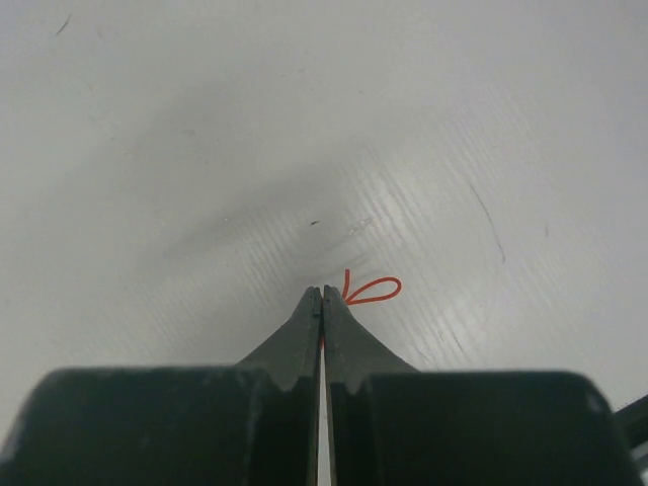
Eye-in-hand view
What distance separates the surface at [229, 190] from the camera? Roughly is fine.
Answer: 219 mm
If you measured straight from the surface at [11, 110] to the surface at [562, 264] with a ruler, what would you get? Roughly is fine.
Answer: 320 mm
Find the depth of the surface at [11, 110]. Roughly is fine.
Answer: 219 mm
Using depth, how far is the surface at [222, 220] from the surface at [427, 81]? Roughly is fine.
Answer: 137 mm
